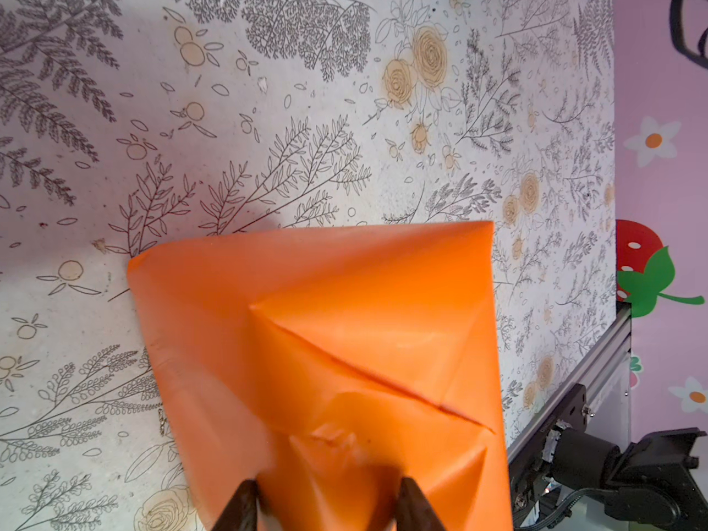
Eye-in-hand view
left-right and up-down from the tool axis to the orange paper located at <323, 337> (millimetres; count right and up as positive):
[+0, +45]
